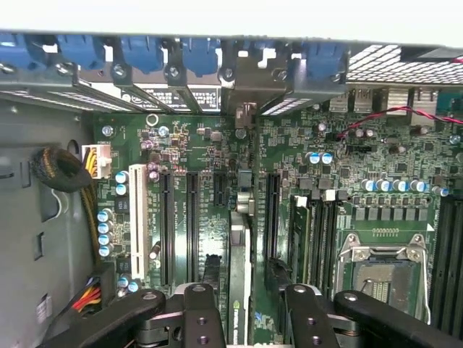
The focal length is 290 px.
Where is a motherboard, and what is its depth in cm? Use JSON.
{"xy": [215, 203], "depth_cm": 22.1}
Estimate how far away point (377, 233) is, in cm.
23.1
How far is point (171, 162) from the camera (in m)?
0.218
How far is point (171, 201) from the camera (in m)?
0.220
